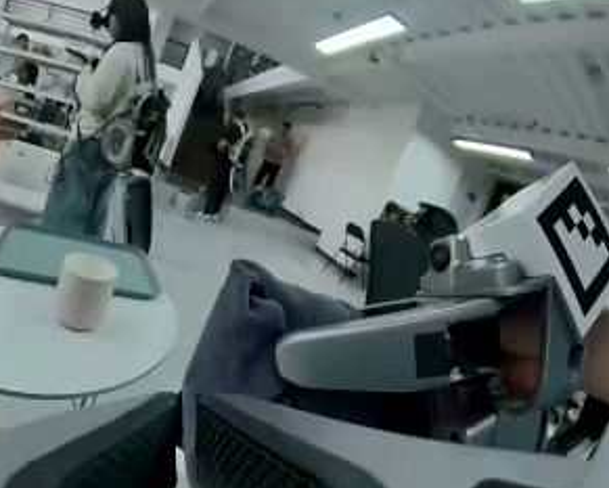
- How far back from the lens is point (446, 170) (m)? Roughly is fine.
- 5.04 meters.
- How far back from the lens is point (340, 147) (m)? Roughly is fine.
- 5.14 meters.
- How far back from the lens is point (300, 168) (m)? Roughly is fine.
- 5.60 meters.
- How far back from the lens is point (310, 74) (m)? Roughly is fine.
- 4.26 meters.
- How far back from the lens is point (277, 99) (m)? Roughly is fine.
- 5.46 meters.
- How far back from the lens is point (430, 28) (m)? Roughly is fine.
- 2.76 meters.
